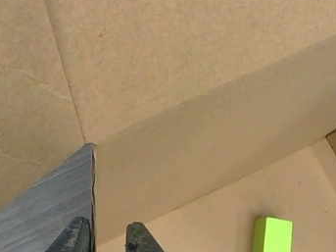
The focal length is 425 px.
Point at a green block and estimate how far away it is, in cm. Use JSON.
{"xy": [271, 247], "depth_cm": 35.6}
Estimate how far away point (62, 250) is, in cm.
10.9
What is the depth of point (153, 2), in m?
0.10
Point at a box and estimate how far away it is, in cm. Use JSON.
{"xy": [247, 67], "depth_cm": 13.9}
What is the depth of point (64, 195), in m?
0.37
